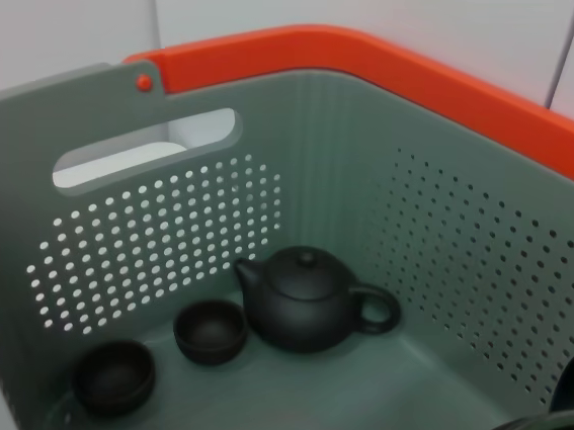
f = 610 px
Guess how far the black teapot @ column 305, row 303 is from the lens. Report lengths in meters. I'd say 0.400 meters.
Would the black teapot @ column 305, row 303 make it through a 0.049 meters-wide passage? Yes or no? No
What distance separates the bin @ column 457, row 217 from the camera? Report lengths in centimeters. About 35.6 centimeters.
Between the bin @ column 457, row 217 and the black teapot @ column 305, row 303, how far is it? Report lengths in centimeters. My estimate is 11.3 centimeters.
